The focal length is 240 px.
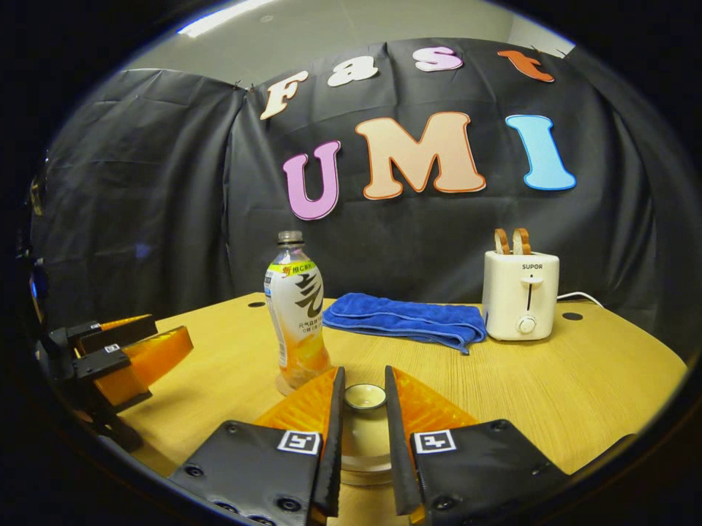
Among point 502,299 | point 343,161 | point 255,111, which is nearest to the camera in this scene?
point 502,299

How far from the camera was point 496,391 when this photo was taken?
19.9 centimetres

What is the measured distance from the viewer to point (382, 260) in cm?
76.3

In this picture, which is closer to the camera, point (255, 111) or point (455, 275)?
point (455, 275)

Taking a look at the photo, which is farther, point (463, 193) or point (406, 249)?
point (406, 249)

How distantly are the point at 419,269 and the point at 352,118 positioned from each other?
0.705 metres

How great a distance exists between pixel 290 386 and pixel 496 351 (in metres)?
0.317

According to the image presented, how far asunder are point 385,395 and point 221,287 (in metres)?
1.151

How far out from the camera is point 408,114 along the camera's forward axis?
2.186 ft

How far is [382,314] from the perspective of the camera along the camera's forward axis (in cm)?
46.2

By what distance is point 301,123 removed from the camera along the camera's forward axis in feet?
2.883

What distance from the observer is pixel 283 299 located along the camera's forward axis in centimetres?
21.4

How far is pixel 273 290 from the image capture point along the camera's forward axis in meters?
0.216

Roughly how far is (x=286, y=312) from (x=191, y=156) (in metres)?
1.243

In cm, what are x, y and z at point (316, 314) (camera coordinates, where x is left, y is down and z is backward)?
(3.6, 5.9, -23.2)

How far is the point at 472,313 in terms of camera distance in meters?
0.430

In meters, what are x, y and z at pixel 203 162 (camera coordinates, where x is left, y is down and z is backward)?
(0.788, -0.603, -0.951)

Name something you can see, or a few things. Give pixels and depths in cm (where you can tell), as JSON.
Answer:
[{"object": "toaster", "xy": [521, 296], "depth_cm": 30.0}, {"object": "teacup lid", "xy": [365, 431], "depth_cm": 8.9}, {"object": "water bottle", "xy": [297, 321]}, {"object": "blue towel", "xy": [406, 320], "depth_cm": 43.1}]
